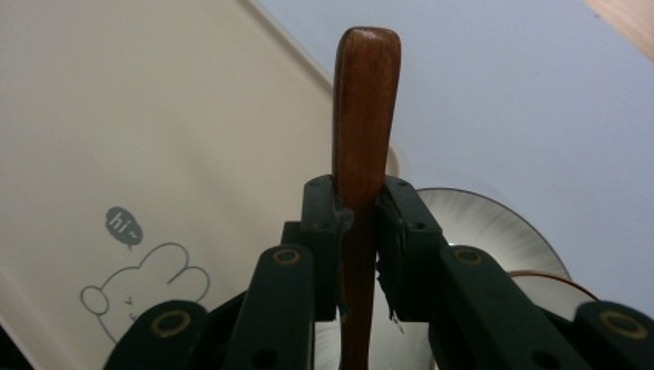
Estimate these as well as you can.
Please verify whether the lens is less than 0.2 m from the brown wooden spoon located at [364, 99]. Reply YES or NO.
YES
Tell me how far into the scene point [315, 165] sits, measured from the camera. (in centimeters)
about 25 cm
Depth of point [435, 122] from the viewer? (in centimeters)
about 27 cm
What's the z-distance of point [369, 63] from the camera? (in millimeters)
about 83 mm
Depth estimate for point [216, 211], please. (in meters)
about 0.24 m
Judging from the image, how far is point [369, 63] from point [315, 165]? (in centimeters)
about 17 cm
